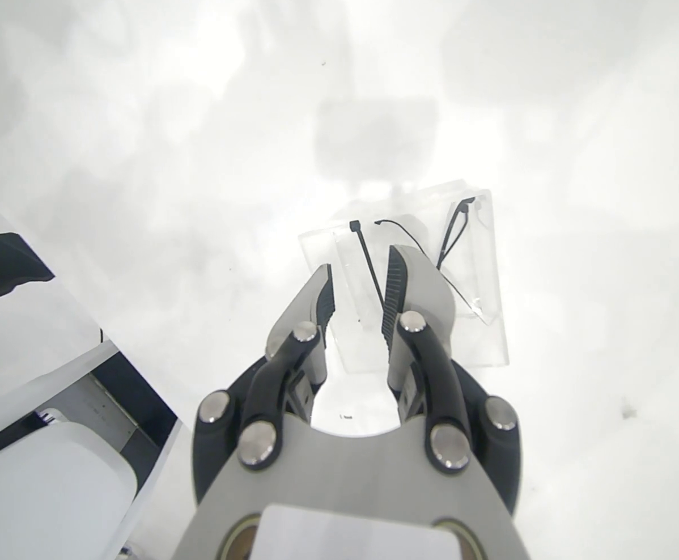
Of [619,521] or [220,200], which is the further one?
[619,521]

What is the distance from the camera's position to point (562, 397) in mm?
174

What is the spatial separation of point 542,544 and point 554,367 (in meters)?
0.212

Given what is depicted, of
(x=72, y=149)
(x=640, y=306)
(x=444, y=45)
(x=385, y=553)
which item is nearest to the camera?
(x=385, y=553)

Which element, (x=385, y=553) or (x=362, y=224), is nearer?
(x=385, y=553)

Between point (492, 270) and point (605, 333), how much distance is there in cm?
7.9

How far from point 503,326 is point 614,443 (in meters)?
0.126

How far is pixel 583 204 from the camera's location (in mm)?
124

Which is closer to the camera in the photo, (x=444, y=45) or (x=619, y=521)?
(x=444, y=45)

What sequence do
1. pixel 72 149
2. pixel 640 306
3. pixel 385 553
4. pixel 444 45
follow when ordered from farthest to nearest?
pixel 72 149 → pixel 640 306 → pixel 444 45 → pixel 385 553

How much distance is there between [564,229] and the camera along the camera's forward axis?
13.1 cm

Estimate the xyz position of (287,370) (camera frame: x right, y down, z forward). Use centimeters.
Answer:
(-1.5, 2.7, 7.8)

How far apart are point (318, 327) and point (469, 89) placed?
13.7 cm

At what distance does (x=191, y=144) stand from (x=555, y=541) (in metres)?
0.454

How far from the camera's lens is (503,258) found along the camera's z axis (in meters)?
0.146

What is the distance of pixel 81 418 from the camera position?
0.531 m

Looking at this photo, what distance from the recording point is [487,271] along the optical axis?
15.1cm

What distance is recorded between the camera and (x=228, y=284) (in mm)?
212

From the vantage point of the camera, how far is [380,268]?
0.169 meters

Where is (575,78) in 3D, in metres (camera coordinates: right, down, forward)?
(0.110, -0.094, 0.105)

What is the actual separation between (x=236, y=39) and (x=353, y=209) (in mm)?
113

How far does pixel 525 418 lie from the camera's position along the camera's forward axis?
18.9 centimetres

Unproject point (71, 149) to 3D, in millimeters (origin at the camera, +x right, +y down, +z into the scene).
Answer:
(-201, -99, 198)
